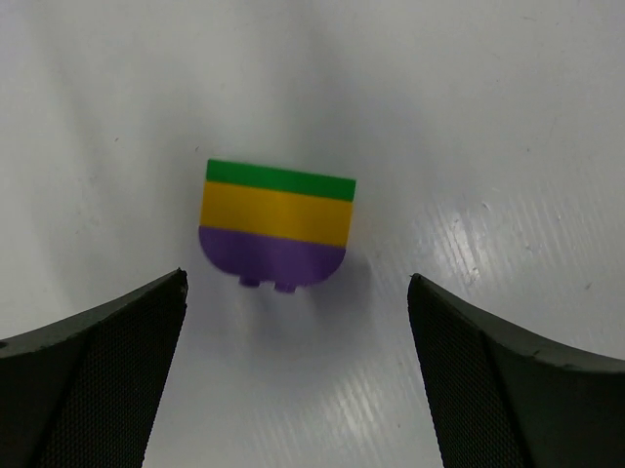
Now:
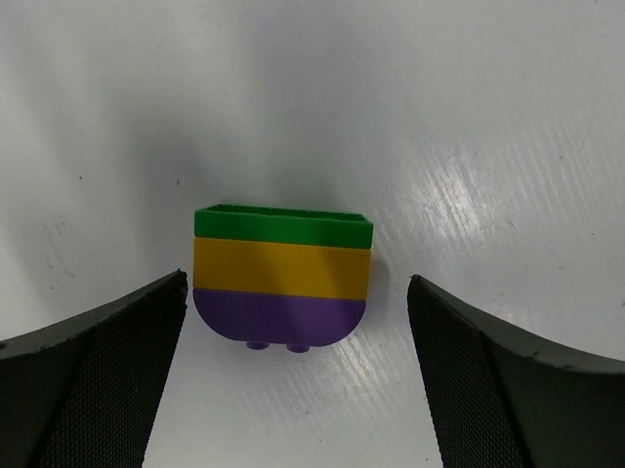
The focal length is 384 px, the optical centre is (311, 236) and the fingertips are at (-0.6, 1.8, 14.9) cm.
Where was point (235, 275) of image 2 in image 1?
[236, 216]
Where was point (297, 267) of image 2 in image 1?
[290, 213]
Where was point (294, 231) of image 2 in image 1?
[290, 182]
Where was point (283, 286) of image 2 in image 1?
[276, 228]
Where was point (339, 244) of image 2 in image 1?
[327, 195]
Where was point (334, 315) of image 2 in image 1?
[319, 258]
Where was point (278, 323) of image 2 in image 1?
[270, 261]
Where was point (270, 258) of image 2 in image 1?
[267, 204]
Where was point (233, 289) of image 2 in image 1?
[233, 228]
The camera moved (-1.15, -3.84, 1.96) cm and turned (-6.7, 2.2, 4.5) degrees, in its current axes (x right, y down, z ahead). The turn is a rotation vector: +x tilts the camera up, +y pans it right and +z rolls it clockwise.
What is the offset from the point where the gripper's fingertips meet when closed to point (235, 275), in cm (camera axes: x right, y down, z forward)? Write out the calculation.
In image 1: (236, 216)
Lens distortion: small
Corrected for the turn = (236, 216) rotated by (6.7, -2.2, -4.5) degrees = (216, 177)
Disparity in y = 177 - 275 = -98 px
Pixels from centre = 177 - 236 = -59 px
Depth = (focal length * move down - pixels from centre * move ahead) / disparity = (384 * (-3.84) - (-59) * 1.96) / (-98) = (-1474.56 - (-115.64)) / (-98) = -1358.92 / (-98) = 13.9 cm
Right of the camera = (x - centre x) * depth / focal length = (235 - 311) * 13.9 / 384 = -2.8 cm
Down from the camera = (y - centre y) * depth / focal length = (275 - 236) * 13.9 / 384 = 1.4 cm
Offset = (right, down, depth) - fingertips = (-2.8, 1.4, 13.9) - (-0.6, 1.8, 14.9) = (-2.2, -0.4, -1.0) cm
Between the fingers? maybe
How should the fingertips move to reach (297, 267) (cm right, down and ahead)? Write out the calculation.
In image 1: (290, 213)
Lens distortion: small
Corrected for the turn = (290, 213) rotated by (6.7, -2.2, -4.5) degrees = (271, 170)
Disparity in y = 170 - 267 = -97 px
Pixels from centre = 170 - 236 = -66 px
Depth = (focal length * move down - pixels from centre * move ahead) / disparity = (384 * (-3.84) - (-66) * 1.96) / (-97) = (-1474.56 - (-129.36)) / (-97) = -1345.2 / (-97) = 13.9 cm
Right of the camera = (x - centre x) * depth / focal length = (297 - 311) * 13.9 / 384 = -0.5 cm
Down from the camera = (y - centre y) * depth / focal length = (267 - 236) * 13.9 / 384 = 1.1 cm
Offset = (right, down, depth) - fingertips = (-0.5, 1.1, 13.9) - (-0.6, 1.8, 14.9) = (0.1, -0.7, -1.0) cm
Between the fingers? maybe
